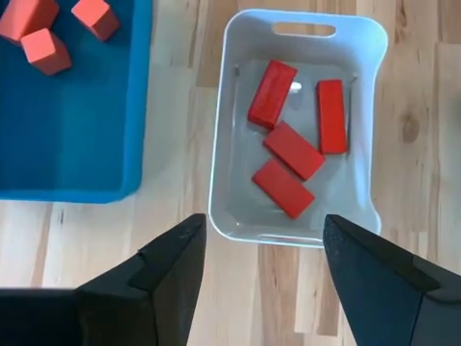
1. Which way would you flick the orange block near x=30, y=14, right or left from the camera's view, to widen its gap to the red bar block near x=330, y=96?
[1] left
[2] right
1
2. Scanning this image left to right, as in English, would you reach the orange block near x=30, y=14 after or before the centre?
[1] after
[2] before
2
